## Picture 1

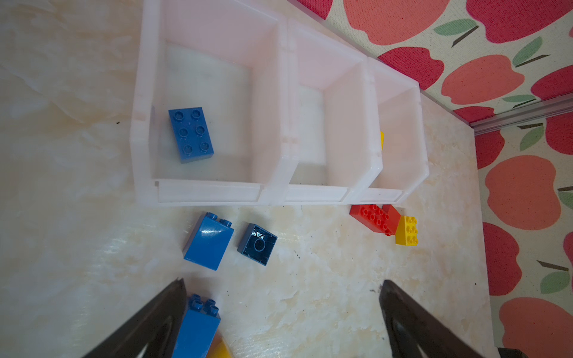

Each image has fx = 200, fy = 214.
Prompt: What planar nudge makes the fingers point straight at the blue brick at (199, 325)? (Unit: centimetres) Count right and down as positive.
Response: [-7.2, +9.6]

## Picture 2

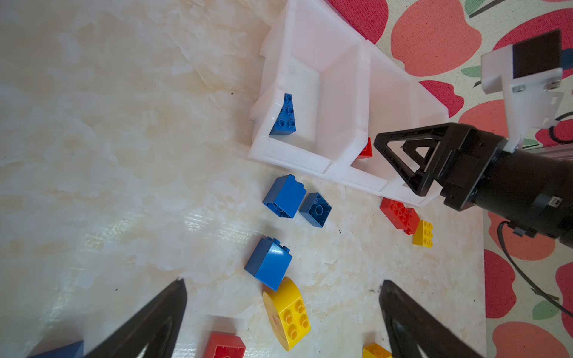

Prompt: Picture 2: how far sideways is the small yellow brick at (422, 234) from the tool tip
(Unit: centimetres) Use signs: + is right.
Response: +27.5

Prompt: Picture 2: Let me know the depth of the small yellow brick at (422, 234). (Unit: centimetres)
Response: 39.3

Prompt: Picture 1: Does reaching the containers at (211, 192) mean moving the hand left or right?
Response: left

